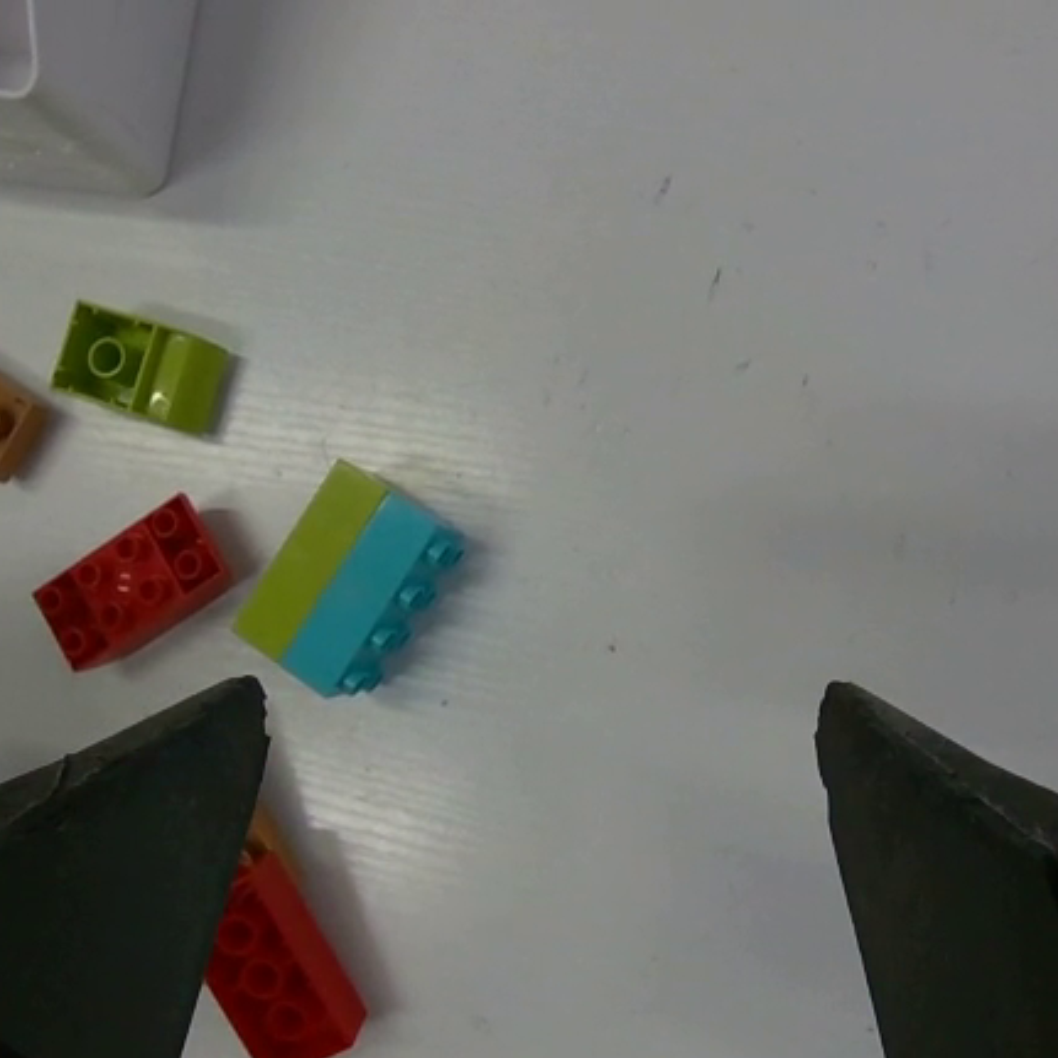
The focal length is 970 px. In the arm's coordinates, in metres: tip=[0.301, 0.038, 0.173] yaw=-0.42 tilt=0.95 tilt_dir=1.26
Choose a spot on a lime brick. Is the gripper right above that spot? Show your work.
Lime brick: pixel (332, 526)
Going straight down, the gripper lands at: (637, 673)
Error right in the image ≈ -0.090 m
Error up in the image ≈ 0.045 m
Image right, in the arm's axes = (cos(yaw), sin(yaw)) = (cos(-0.42), sin(-0.42)) = (0.913, -0.408)
Image up, in the arm's axes = (-sin(yaw), cos(yaw)) = (0.408, 0.913)
Move = error right · image right + error up · image up = -0.090 · (0.913, -0.408) + 0.045 · (0.408, 0.913) = (-0.064, 0.078) m
Target = tip + move = (0.301, 0.038) + (-0.064, 0.078) = (0.237, 0.116) m
Length of the move = √((-0.064)² + 0.078²) = 0.101 m
Lined up (within 0.02 m)? 0.101 ≥ 0.02, so no
